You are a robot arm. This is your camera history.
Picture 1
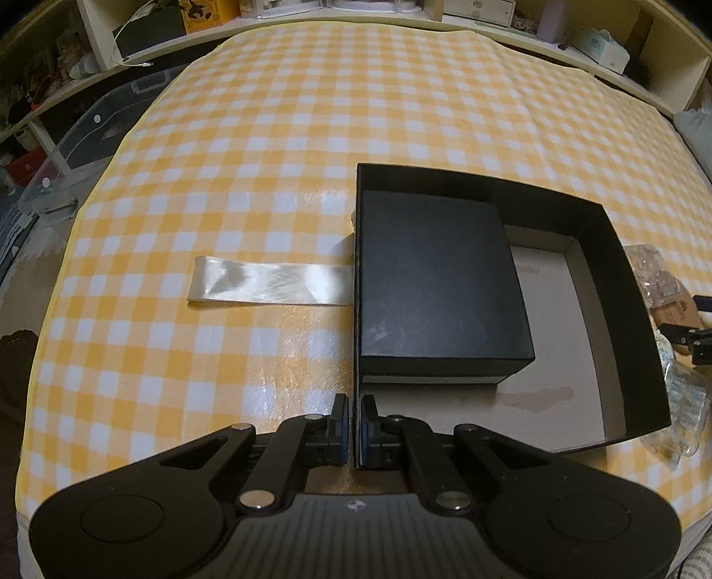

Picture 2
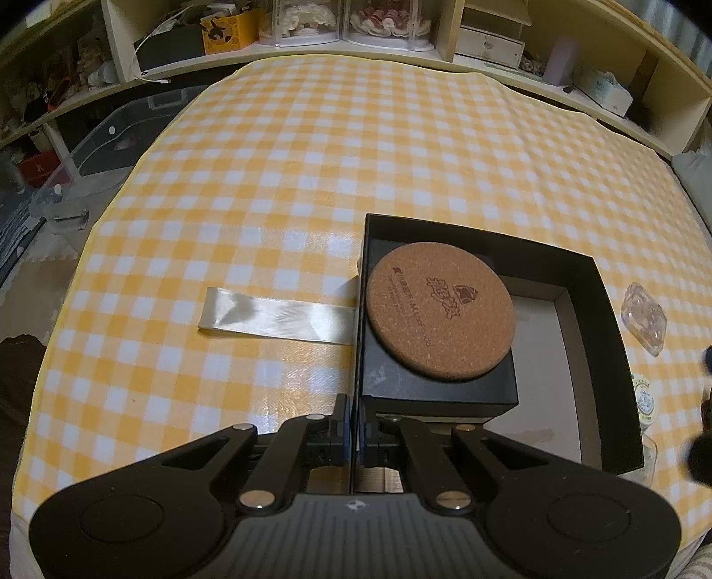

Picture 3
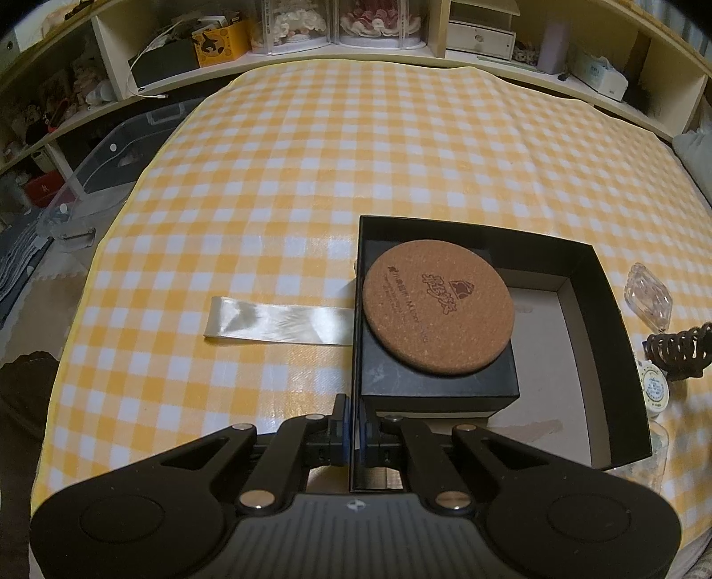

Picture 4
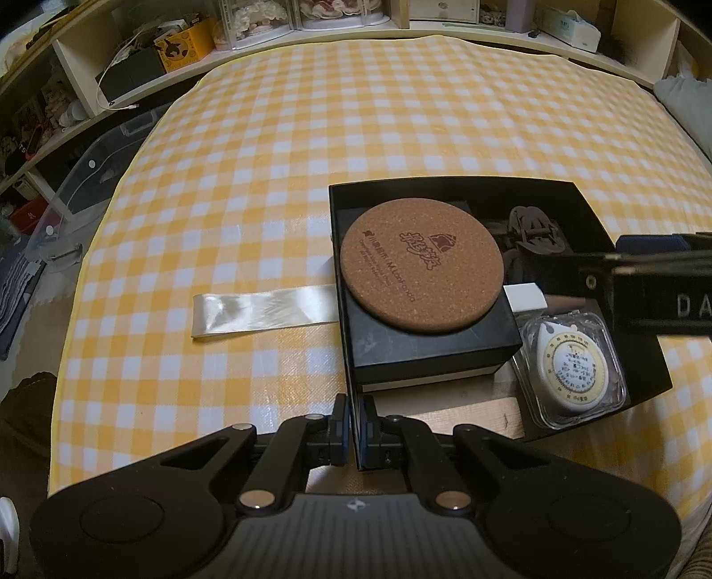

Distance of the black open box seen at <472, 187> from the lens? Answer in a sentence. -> The black open box seen at <472, 187> lies at roughly 21.0 cm from the camera.
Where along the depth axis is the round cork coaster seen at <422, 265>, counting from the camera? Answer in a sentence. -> The z-distance from the camera to the round cork coaster seen at <422, 265> is 18.2 cm.
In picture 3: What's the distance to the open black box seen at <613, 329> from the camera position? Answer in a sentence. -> The estimated depth of the open black box seen at <613, 329> from the camera is 19.4 cm.
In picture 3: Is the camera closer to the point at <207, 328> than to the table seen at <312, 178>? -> yes
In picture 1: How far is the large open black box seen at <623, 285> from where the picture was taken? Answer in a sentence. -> The range from the camera to the large open black box seen at <623, 285> is 18.0 cm.
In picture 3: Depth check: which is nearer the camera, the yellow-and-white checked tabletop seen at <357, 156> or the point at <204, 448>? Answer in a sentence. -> Comparing the yellow-and-white checked tabletop seen at <357, 156> with the point at <204, 448>, the nearer to the camera is the point at <204, 448>.
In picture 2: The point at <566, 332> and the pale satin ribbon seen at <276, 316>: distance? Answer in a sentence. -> Taking depth into account, the point at <566, 332> and the pale satin ribbon seen at <276, 316> are 25.0 cm apart.
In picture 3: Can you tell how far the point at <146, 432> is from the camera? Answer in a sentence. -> The range from the camera to the point at <146, 432> is 20.5 cm.
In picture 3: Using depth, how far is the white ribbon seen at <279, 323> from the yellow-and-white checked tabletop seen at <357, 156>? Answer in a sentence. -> The white ribbon seen at <279, 323> and the yellow-and-white checked tabletop seen at <357, 156> are 21.8 cm apart.
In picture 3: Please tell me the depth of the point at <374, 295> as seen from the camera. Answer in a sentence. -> From the look of it, the point at <374, 295> is 19.8 cm from the camera.
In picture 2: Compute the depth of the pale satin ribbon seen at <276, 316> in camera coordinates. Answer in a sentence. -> The depth of the pale satin ribbon seen at <276, 316> is 24.4 cm.
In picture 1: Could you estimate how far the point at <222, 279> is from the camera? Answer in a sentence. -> The point at <222, 279> appears at a camera distance of 21.7 cm.
